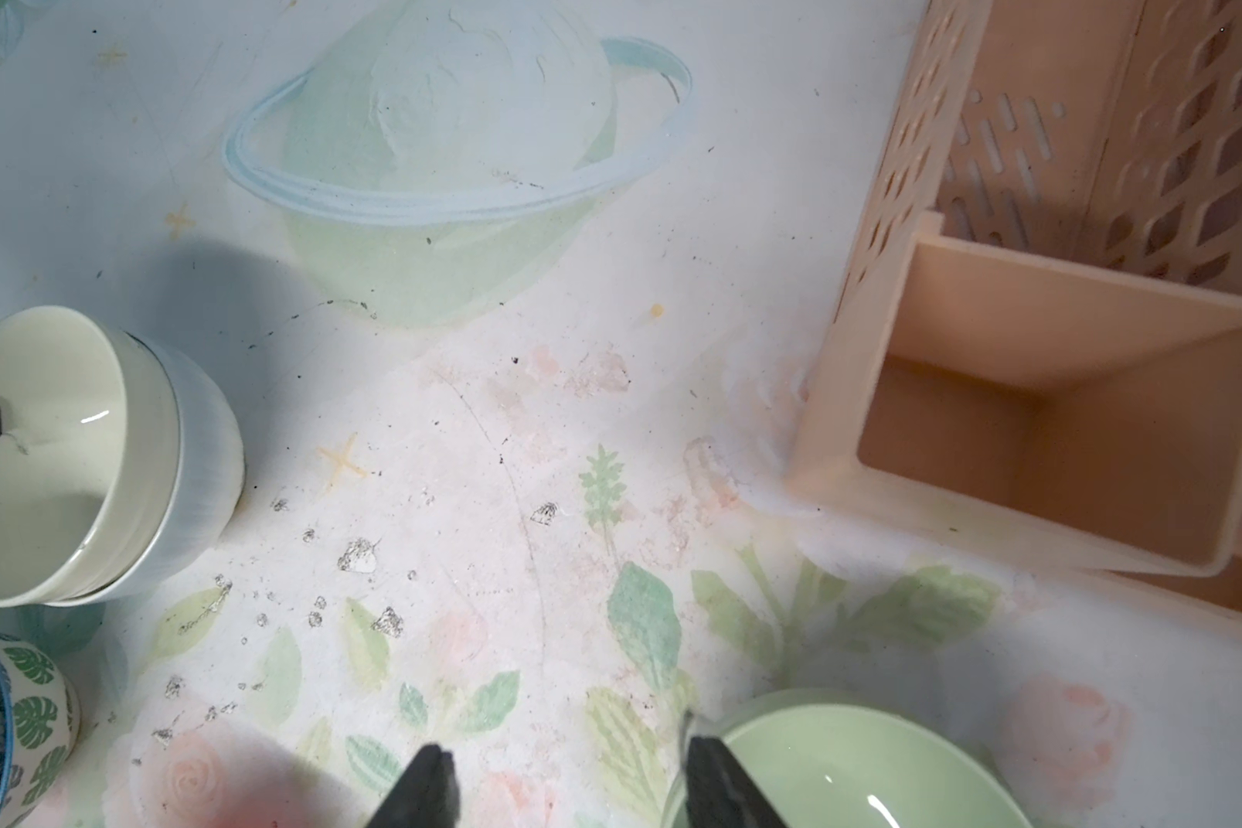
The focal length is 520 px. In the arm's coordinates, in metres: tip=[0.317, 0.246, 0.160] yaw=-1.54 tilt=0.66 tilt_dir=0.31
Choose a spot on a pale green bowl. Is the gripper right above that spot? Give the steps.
Pale green bowl: at (867, 804)
Where the gripper would land: (624, 637)
Error right in the picture: about 0.096 m
Error up in the picture: about -0.057 m
Picture right, in the arm's axes = (cos(yaw), sin(yaw)) = (cos(-1.54), sin(-1.54)) = (0.031, -1.000)
Picture up, in the arm's axes = (-sin(yaw), cos(yaw)) = (1.000, 0.031)
Move = error right * picture right + error up * picture up = 0.096 * (0.031, -1.000) + (-0.057) * (1.000, 0.031) = (-0.054, -0.098) m
Goal = tip + move = (0.317, 0.246) + (-0.054, -0.098) = (0.263, 0.148) m
Distance to move = sqrt((-0.054)^2 + (-0.098)^2) = 0.112 m
Lined up (within 0.02 m)? 0.112 >= 0.02, so no
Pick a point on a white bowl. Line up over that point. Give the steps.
White bowl: at (201, 465)
Where the gripper would land: (624, 637)
Error right in the picture: about -0.183 m
Error up in the picture: about 0.072 m
Picture right, in the arm's axes = (cos(yaw), sin(yaw)) = (cos(-1.54), sin(-1.54)) = (0.031, -1.000)
Picture up, in the arm's axes = (-sin(yaw), cos(yaw)) = (1.000, 0.031)
Move = error right * picture right + error up * picture up = -0.183 * (0.031, -1.000) + 0.072 * (1.000, 0.031) = (0.066, 0.185) m
Goal = tip + move = (0.317, 0.246) + (0.066, 0.185) = (0.383, 0.431) m
Distance to move = sqrt(0.066^2 + 0.185^2) = 0.196 m
Lined up before the move (within 0.02 m)? 0.196 >= 0.02, so no
